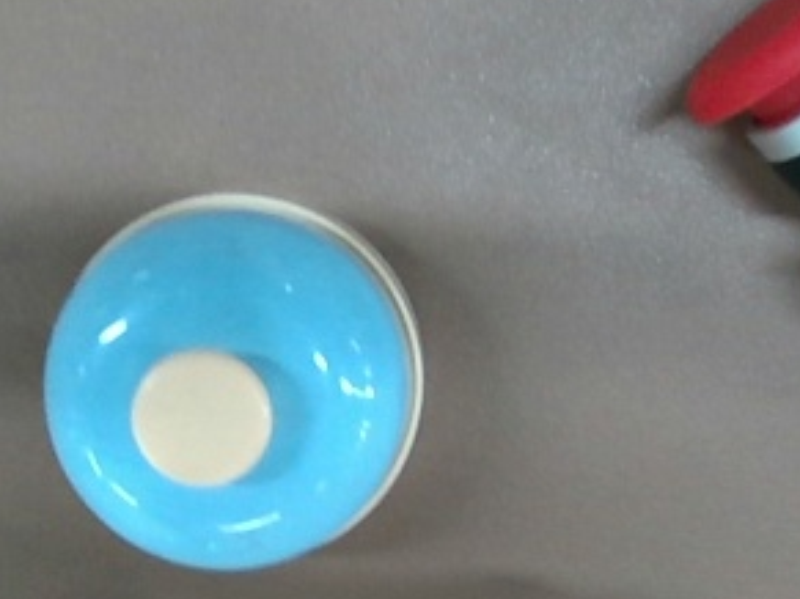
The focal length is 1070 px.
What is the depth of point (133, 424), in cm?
15.3
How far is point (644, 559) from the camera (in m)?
0.19
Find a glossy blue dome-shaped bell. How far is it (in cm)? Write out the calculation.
Pixel: (232, 364)
Edges: (69, 300), (400, 466)
Span in the image = sqrt((400 - 69)**2 + (466 - 300)**2) = 370 px
Physical span ~ 5.7 cm
Distance from the camera = focal length * physical span / span in the image = 1070 * 5.7 / 370 = 16.5 cm
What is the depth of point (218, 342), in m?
0.15
